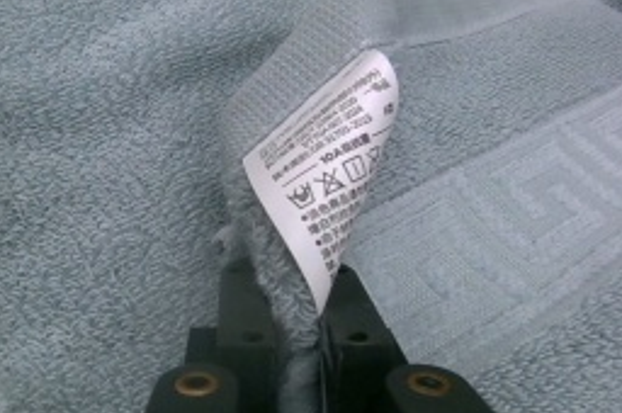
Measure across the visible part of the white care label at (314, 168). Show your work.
Physical size: about 2.5 cm
Edges: (256, 146), (368, 188)
Size in the image = sqrt((368 - 256)^2 + (188 - 146)^2) = 120 px
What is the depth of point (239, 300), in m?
0.092
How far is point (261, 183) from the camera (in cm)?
10.4
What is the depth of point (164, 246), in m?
0.106
